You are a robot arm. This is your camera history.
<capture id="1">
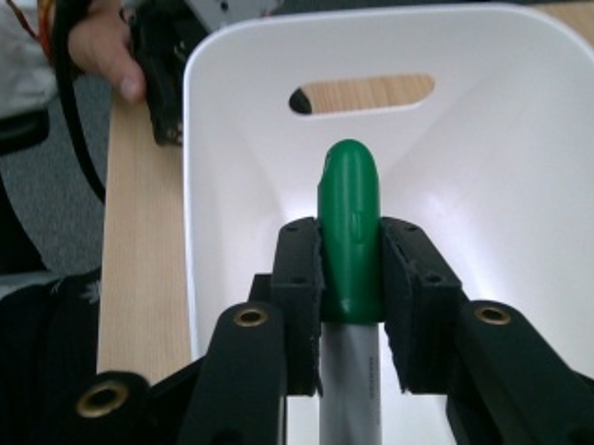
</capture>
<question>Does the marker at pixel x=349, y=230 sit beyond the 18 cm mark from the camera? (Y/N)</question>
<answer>N.</answer>
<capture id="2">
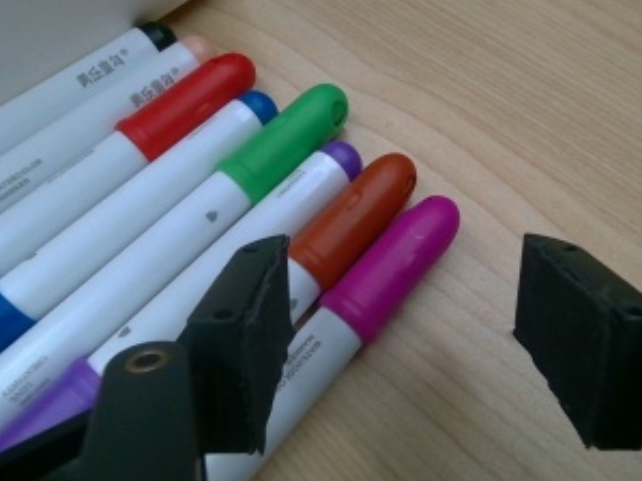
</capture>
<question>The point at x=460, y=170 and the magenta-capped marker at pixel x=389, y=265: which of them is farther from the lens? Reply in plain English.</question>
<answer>Looks like the point at x=460, y=170.</answer>
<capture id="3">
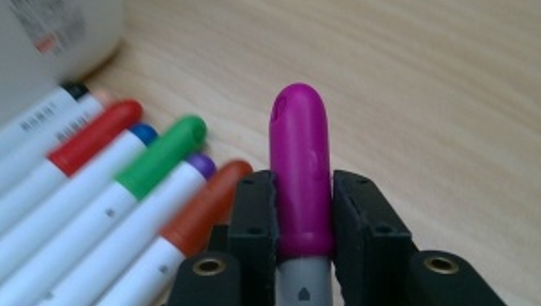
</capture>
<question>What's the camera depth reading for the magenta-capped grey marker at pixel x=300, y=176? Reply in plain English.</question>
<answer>I'd say 9.7 cm.</answer>
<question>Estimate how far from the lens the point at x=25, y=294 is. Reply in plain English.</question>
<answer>Roughly 13.5 cm.</answer>
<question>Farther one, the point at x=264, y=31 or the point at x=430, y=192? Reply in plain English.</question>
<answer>I'd go with the point at x=264, y=31.</answer>
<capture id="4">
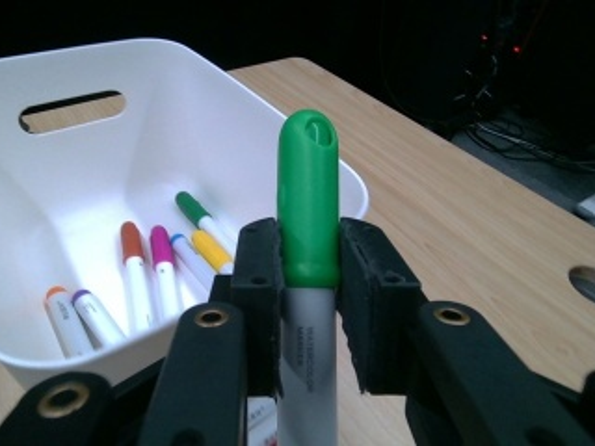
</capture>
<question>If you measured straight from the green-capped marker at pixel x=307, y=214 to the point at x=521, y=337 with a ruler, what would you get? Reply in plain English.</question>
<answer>roughly 30.8 cm</answer>
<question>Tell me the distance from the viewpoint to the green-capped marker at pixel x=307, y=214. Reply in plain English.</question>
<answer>10.0 cm from the camera.</answer>
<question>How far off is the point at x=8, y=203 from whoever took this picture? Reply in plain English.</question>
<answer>Looks like 30.5 cm.</answer>
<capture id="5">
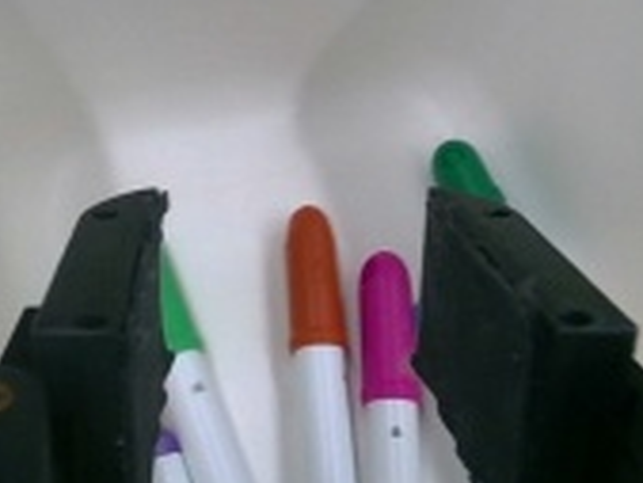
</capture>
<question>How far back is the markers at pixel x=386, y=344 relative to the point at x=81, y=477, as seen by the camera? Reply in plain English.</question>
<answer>16.6 cm.</answer>
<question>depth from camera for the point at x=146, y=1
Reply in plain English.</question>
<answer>The camera is 22.5 cm from the point at x=146, y=1.</answer>
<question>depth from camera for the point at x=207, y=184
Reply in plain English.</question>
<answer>Roughly 27.1 cm from the viewpoint.</answer>
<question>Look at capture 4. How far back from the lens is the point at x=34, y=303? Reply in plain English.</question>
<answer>Looks like 28.2 cm.</answer>
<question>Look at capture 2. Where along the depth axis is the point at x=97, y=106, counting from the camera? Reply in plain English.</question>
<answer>14.6 cm.</answer>
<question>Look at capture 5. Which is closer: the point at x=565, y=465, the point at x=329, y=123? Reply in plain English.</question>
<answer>It's the point at x=565, y=465.</answer>
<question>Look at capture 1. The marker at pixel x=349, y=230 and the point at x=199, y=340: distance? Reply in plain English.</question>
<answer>Around 4.8 cm.</answer>
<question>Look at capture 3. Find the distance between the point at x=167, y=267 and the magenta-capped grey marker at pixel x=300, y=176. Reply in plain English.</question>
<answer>I get 7.2 cm.</answer>
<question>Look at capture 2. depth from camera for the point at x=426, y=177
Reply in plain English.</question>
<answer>15.0 cm, roughly.</answer>
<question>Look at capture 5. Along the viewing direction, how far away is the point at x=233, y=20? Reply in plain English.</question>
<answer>That's 24.4 cm.</answer>
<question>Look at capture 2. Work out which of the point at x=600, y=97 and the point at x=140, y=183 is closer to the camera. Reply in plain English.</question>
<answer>I'd say the point at x=140, y=183.</answer>
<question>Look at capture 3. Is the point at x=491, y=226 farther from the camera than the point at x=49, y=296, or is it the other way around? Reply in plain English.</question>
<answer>The point at x=491, y=226, it's more distant.</answer>
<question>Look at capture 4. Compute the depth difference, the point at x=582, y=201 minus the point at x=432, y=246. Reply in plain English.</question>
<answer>Roughly 126.3 cm farther from the camera.</answer>
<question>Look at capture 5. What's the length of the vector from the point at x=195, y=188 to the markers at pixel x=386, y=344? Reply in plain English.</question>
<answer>I'd say 8.1 cm.</answer>
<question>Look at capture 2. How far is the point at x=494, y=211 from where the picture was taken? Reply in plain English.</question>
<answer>Looks like 14.3 cm.</answer>
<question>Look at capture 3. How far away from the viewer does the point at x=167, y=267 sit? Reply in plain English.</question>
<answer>About 14.0 cm.</answer>
